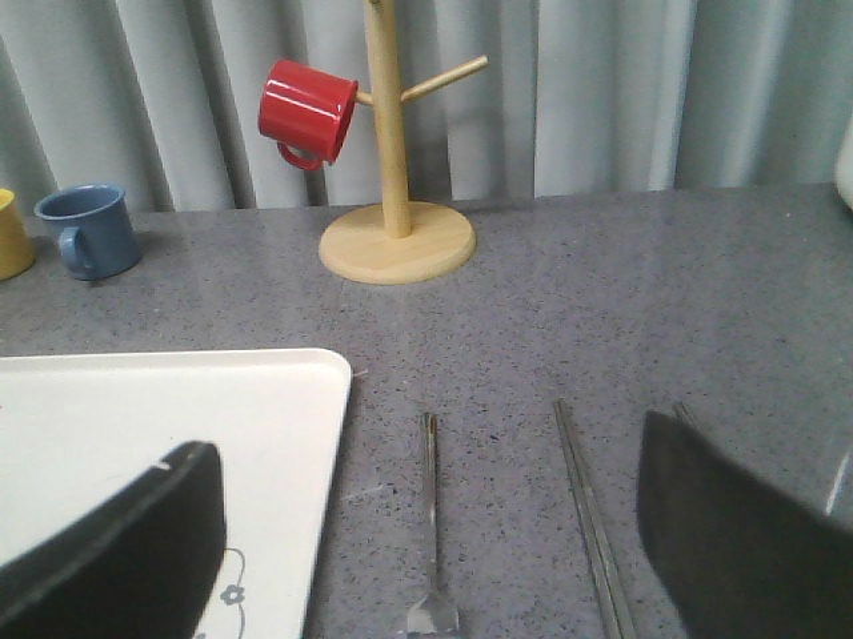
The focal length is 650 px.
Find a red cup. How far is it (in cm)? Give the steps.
Pixel: (307, 103)
Edges: (260, 103), (345, 130)
Size in the image = sqrt((345 - 260)**2 + (130 - 103)**2) = 89 px
True size ~ 7.1 cm
Distance from the camera = focal length * true size / size in the image = 650 * 7.1 / 89 = 51.9 cm
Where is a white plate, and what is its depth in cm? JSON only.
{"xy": [87, 420], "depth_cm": 44.0}
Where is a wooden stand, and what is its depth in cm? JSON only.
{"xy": [401, 240], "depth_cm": 61.2}
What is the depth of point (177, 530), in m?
0.097
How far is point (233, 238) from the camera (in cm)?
65.9
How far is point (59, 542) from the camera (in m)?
0.082
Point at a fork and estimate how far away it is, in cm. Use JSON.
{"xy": [433, 618], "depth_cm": 31.4}
